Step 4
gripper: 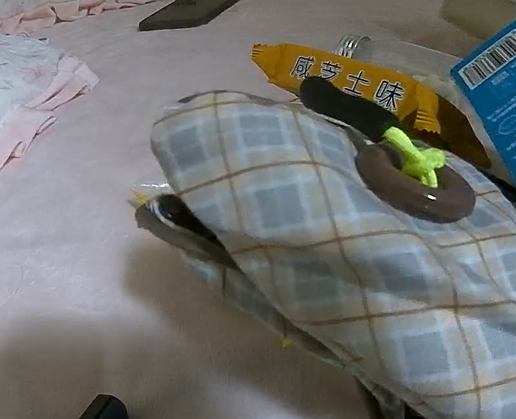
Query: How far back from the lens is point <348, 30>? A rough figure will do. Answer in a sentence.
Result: The camera sees point <348, 30> at a depth of 36 centimetres.
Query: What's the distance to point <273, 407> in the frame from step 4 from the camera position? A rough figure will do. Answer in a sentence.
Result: The camera is separated from point <273, 407> in the frame from step 4 by 11 centimetres.
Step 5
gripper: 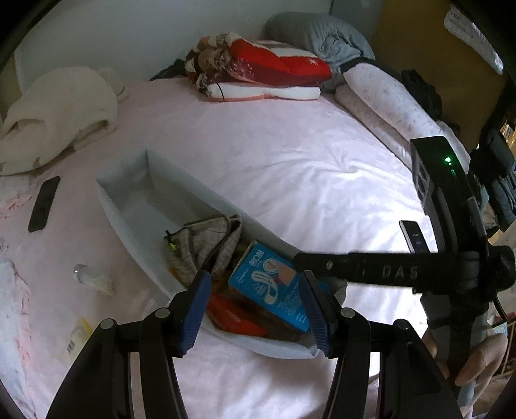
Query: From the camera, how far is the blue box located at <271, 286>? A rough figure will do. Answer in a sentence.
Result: The image puts the blue box located at <271, 286> at a depth of 20 centimetres.
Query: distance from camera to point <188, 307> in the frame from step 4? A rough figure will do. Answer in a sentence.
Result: From where the picture was taken, point <188, 307> in the frame from step 4 is about 14 centimetres away.
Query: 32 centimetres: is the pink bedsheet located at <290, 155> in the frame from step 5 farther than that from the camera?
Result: Yes
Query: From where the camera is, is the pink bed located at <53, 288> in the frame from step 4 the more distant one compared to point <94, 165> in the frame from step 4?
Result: No
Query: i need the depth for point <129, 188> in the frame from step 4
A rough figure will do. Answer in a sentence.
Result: Looking through the camera, point <129, 188> in the frame from step 4 is about 19 centimetres away.
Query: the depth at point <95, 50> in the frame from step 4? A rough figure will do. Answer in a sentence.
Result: The camera sees point <95, 50> in the frame from step 4 at a depth of 40 centimetres.
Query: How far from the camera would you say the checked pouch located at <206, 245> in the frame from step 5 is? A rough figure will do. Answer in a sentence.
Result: The range from the camera to the checked pouch located at <206, 245> in the frame from step 5 is 22 centimetres.
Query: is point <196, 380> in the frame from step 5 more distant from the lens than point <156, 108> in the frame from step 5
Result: No
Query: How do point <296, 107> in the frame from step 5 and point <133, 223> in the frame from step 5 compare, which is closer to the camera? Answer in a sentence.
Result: Looking at point <296, 107> in the frame from step 5 and point <133, 223> in the frame from step 5, the camera sits closer to point <133, 223> in the frame from step 5.
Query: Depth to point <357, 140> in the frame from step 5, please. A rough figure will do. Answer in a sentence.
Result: The estimated depth of point <357, 140> in the frame from step 5 from the camera is 55 centimetres.
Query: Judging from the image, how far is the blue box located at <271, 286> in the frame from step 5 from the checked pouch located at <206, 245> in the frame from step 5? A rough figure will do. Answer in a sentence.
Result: The actual distance between the blue box located at <271, 286> in the frame from step 5 and the checked pouch located at <206, 245> in the frame from step 5 is close to 8 centimetres.
